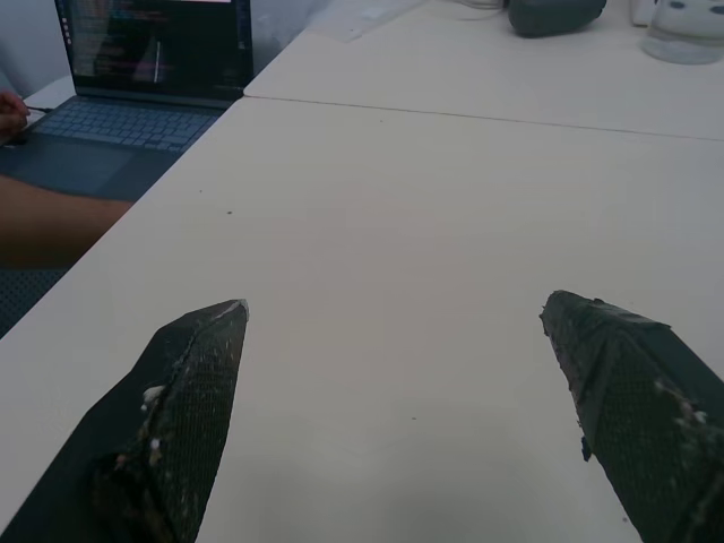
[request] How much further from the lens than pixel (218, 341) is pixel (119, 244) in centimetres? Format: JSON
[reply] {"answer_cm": 17.3}
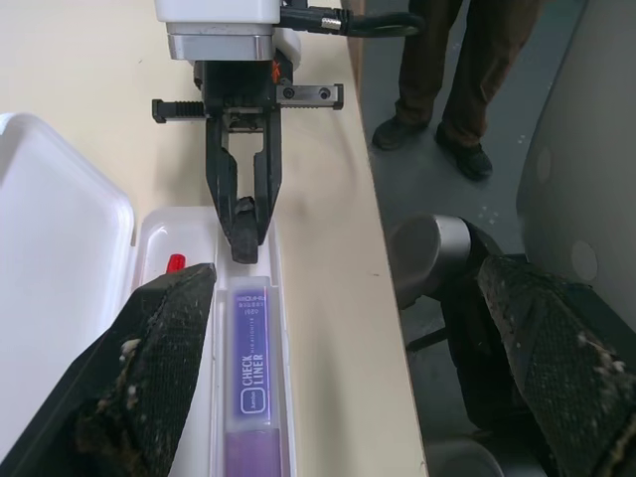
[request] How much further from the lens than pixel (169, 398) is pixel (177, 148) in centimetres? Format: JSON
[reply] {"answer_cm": 23.3}
